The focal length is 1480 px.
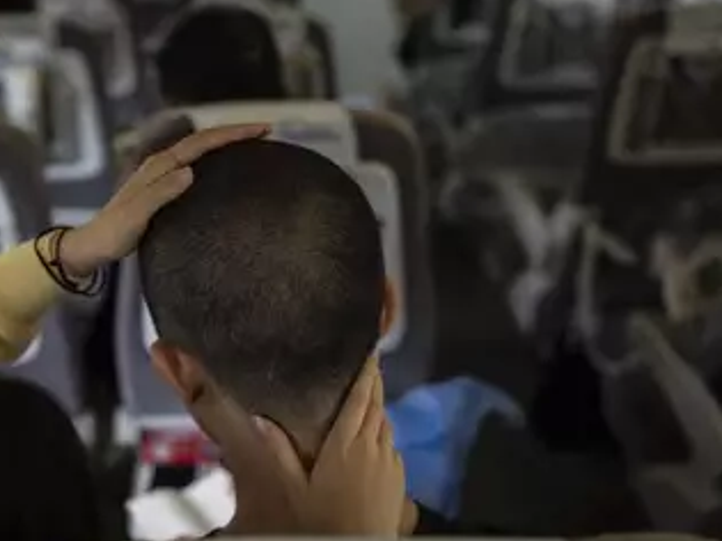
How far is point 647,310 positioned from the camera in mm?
3545

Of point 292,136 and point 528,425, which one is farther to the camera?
point 528,425

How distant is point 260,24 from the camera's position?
338 cm

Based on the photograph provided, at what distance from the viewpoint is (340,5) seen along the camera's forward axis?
806 cm

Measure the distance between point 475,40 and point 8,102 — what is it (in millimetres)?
4365

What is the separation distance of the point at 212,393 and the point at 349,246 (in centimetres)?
14

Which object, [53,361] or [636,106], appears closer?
[53,361]

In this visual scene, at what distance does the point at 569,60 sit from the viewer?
17.8 ft

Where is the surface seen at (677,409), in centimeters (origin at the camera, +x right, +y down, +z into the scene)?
(64, 28, 308)

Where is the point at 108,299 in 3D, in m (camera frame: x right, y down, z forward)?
(-0.54, 0.06, 3.15)

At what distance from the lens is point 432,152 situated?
5.93 metres

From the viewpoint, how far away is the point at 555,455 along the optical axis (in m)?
3.69

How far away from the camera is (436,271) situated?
540cm

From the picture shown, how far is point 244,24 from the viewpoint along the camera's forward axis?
3.29 metres

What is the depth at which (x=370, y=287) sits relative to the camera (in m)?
1.02

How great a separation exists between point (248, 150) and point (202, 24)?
2.29 m

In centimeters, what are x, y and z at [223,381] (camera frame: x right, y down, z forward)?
(-9, 8, 99)

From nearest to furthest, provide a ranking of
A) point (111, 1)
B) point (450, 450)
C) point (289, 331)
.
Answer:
1. point (289, 331)
2. point (450, 450)
3. point (111, 1)

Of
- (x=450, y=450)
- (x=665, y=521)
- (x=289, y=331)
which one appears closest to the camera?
(x=289, y=331)

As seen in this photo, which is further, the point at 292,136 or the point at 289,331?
the point at 292,136

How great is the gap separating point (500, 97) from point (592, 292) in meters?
1.82

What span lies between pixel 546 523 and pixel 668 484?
0.32m

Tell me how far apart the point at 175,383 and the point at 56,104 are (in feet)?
8.28
